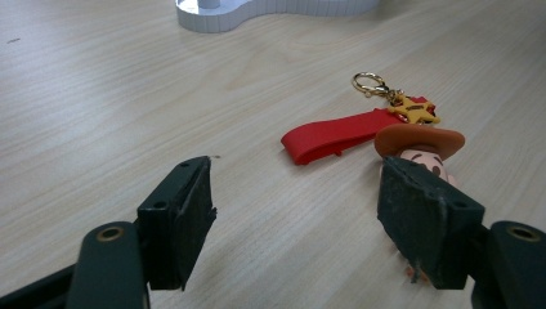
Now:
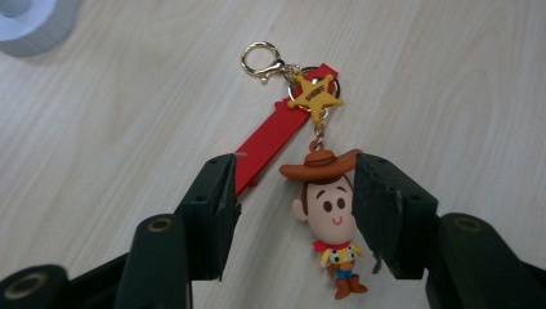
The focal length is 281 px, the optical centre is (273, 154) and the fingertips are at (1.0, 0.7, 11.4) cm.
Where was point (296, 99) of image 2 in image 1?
[396, 108]
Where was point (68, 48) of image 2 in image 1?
[225, 36]
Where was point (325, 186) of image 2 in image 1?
[423, 151]
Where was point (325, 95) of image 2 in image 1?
[423, 112]
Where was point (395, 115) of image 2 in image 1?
[486, 155]
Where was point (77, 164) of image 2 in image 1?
[194, 92]
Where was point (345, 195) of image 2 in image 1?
[440, 166]
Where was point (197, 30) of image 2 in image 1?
[323, 55]
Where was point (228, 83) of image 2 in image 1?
[337, 88]
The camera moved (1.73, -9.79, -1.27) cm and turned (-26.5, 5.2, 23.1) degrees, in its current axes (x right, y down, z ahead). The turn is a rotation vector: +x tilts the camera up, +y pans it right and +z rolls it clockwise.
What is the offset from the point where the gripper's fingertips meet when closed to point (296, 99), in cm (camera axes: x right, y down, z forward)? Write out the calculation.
Same point in image 1: (396, 108)
Lens distortion: small
Without the rotation = (396, 108) rotated by (26.5, -5.2, -23.1) degrees = (331, -95)
Shift in y = -95 - 99 = -194 px
Pixels from centre = -95 - 154 = -249 px
Depth = (focal length * move down - pixels from centre * move ahead) / shift = (281 * (-9.79) - (-249) * (-1.27)) / (-194) = (-2750.99 - 316.23) / (-194) = -3067.22 / (-194) = 15.8 cm
Right of the camera = (x - centre x) * depth / focal length = (296 - 273) * 15.8 / 281 = 1.3 cm
Down from the camera = (y - centre y) * depth / focal length = (99 - 154) * 15.8 / 281 = -3.1 cm
From the fingertips = (right, down, depth) - fingertips = (1.3, -3.1, 15.8) - (1.0, 0.7, 11.4) = (0.3, -3.8, 4.4) cm
If I closed now, would that point be between the fingertips? no
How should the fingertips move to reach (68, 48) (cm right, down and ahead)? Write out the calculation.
Same point in image 1: (225, 36)
Lens distortion: small
Without the rotation = (225, 36) rotated by (26.5, -5.2, -23.1) degrees = (81, -122)
Shift in y = -122 - 48 = -170 px
Pixels from centre = -122 - 154 = -276 px
Depth = (focal length * move down - pixels from centre * move ahead) / shift = (281 * (-9.79) - (-276) * (-1.27)) / (-170) = (-2750.99 - 350.52) / (-170) = -3101.51 / (-170) = 18.2 cm
Right of the camera ≈ -13.4 cm
Down from the camera ≈ -7.0 cm
From the fingertips = (right, down, depth) - fingertips = (-13.4, -7.0, 18.2) - (1.0, 0.7, 11.4) = (-14.4, -7.7, 6.8) cm
If I closed now, would that point be between the fingertips? no
